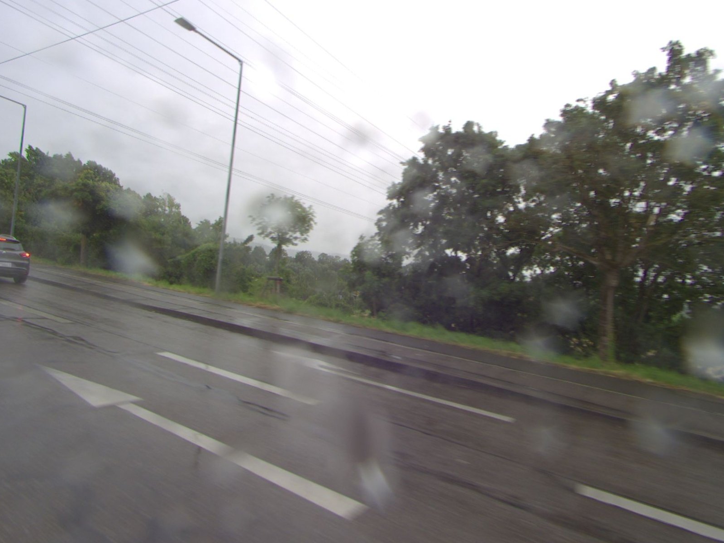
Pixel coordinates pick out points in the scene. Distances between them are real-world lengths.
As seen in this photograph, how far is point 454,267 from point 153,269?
15.7 m

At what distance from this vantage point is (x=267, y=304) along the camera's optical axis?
14797 mm

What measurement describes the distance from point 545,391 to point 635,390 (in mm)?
2438

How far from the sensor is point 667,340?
12.4m

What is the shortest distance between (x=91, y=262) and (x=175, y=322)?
17.1 metres

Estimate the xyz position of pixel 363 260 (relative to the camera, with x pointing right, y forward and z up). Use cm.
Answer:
(6, 1723, 41)

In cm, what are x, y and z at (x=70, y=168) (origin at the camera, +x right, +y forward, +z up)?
(-3838, 6042, 1307)

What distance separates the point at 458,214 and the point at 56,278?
15490 millimetres

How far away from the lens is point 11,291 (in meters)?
12.7

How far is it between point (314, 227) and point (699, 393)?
11727 millimetres

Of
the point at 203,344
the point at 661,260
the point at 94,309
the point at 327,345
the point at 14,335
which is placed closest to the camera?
the point at 14,335

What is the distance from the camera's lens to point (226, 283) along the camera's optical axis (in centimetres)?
2205

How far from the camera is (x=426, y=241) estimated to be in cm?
2160

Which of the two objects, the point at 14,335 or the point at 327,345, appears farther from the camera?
the point at 327,345

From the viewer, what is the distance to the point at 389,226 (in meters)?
19.0

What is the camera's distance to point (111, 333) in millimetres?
8259

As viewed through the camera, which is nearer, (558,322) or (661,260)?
(661,260)

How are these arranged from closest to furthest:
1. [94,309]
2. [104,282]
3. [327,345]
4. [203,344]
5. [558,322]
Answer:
[203,344] < [327,345] < [94,309] < [558,322] < [104,282]

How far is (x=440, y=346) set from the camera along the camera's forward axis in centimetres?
1074

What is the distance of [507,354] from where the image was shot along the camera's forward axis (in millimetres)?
10415

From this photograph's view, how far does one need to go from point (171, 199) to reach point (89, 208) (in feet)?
155

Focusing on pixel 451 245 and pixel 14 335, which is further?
pixel 451 245

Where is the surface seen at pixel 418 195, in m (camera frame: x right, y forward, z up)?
(2.20, 17.30, 2.83)
